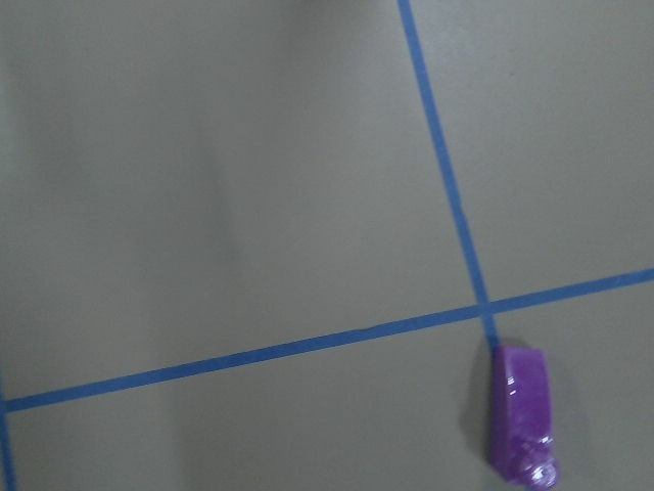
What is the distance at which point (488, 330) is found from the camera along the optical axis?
14.88 inches

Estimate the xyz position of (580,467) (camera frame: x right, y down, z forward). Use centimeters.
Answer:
(19.5, 16.9, 36.5)

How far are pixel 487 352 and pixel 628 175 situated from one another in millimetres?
187

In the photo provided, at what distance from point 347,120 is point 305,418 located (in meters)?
0.246

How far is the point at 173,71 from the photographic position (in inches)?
16.10

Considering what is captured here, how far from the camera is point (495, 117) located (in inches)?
15.63

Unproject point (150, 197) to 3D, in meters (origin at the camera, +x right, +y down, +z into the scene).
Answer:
(-0.148, -0.042, 0.397)

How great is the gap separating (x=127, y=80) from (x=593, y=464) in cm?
49.1

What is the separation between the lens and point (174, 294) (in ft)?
1.272

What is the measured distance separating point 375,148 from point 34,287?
12.01 inches

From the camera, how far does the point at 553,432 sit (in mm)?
368

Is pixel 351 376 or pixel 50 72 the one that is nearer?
pixel 351 376

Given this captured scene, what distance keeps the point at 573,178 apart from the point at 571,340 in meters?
0.131

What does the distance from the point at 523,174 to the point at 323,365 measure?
22.6 centimetres

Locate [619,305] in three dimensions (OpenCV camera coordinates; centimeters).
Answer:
(23.3, 4.5, 37.7)

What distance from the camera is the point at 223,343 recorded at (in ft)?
1.255

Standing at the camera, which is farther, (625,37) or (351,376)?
(625,37)

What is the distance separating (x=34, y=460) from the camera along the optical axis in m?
0.377

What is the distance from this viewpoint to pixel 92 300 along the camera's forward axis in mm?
389

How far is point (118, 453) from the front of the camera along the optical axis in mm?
375
